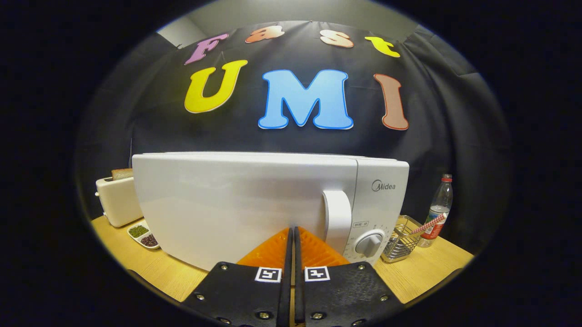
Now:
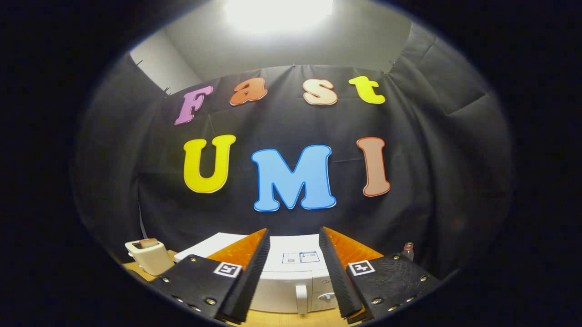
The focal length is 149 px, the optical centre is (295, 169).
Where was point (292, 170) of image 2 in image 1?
[305, 88]
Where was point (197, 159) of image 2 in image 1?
[202, 83]
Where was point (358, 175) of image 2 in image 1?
[376, 104]
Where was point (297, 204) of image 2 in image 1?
[308, 120]
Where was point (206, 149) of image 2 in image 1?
[214, 74]
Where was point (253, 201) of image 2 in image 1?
[258, 117]
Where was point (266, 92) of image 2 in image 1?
[283, 33]
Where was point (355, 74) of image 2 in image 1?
[371, 35]
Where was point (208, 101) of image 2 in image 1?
[222, 43]
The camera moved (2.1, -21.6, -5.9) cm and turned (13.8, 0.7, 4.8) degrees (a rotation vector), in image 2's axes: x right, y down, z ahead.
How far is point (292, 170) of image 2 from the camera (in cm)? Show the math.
Match in image 1: (305, 88)
Lens distortion: too large to triangulate
Depth ~ 57.0 cm
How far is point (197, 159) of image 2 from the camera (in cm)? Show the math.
Match in image 1: (202, 83)
Lens distortion: too large to triangulate
Depth ~ 59.4 cm
